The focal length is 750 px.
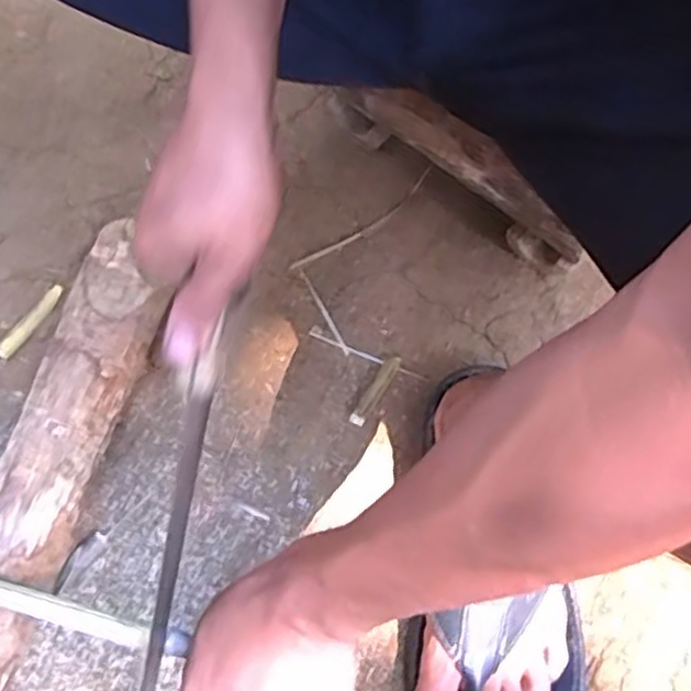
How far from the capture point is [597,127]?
351 millimetres

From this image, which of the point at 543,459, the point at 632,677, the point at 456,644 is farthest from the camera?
the point at 632,677

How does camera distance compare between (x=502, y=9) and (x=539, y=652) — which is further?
(x=539, y=652)

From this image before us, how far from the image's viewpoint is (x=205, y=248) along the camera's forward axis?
361 millimetres

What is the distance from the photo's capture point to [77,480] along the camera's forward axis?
49.2 cm

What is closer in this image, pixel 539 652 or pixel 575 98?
pixel 575 98

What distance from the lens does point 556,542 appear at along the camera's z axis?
0.257 meters

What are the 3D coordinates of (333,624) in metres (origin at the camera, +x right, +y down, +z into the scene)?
(-0.006, 0.134, 0.356)

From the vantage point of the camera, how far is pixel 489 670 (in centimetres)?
44.2

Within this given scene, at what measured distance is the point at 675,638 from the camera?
19.81 inches

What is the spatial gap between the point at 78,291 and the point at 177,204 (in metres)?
0.214

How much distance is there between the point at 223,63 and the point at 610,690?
0.445m

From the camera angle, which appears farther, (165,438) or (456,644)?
(165,438)

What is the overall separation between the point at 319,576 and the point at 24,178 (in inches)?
18.66

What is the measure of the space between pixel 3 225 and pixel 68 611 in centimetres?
34.5

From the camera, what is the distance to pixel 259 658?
374 millimetres

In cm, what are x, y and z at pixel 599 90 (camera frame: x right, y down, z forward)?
(11.4, -11.5, 34.4)

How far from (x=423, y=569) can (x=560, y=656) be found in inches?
8.66

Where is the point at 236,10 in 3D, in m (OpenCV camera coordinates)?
(-0.048, -0.148, 0.336)

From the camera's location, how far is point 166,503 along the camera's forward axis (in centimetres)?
53.0

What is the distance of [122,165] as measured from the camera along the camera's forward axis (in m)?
0.659

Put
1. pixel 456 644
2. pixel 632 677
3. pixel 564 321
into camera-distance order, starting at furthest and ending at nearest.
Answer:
pixel 564 321 > pixel 632 677 > pixel 456 644

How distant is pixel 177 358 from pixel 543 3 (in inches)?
9.38
